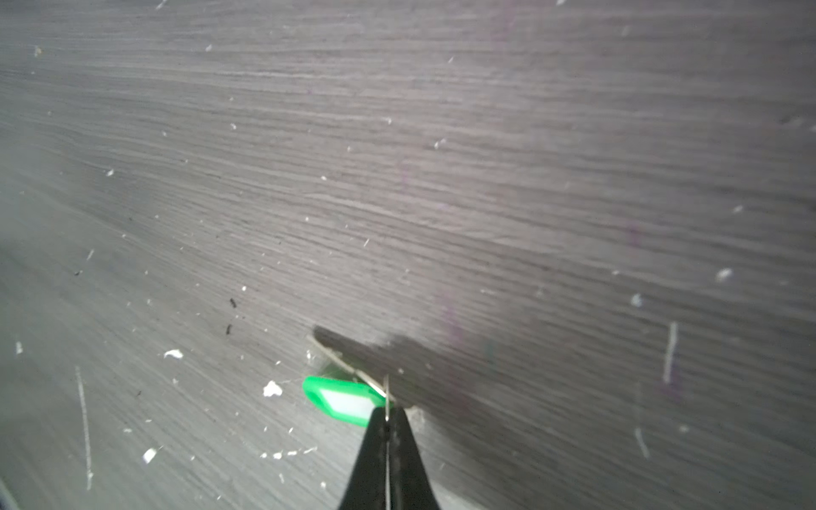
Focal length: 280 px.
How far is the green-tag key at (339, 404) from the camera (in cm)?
11.2
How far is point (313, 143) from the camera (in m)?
0.14
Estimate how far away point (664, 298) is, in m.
0.09
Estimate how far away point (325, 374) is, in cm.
12.8
